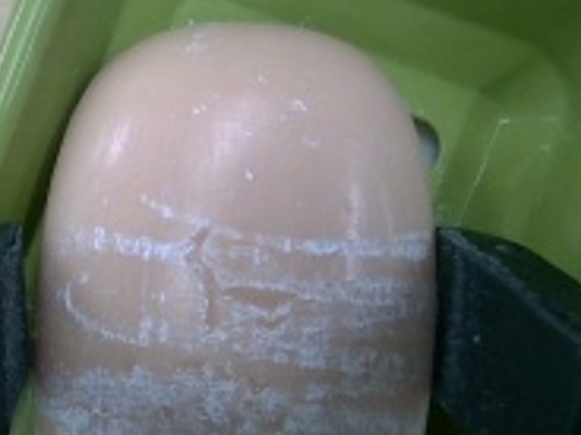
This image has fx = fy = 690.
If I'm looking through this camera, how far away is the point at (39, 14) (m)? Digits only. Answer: 0.087
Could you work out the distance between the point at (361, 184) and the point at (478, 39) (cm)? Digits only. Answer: 5.3
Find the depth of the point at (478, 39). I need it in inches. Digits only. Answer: 4.8
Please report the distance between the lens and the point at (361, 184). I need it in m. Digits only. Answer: 0.080
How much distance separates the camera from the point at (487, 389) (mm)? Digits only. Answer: 84
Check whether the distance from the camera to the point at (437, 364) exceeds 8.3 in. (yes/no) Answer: No.
